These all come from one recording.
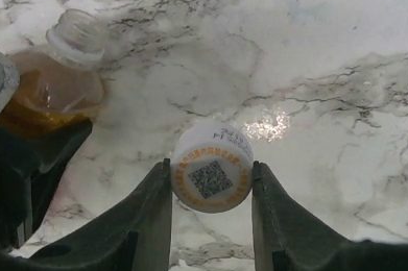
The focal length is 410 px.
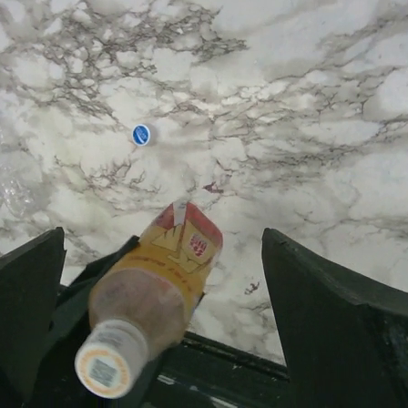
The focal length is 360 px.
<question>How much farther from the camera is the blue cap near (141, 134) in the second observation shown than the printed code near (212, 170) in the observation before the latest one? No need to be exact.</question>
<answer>333 mm.</answer>
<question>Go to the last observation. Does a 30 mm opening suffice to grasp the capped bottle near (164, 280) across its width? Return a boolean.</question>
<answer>False</answer>
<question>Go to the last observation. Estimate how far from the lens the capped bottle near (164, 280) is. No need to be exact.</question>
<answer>203 mm.</answer>
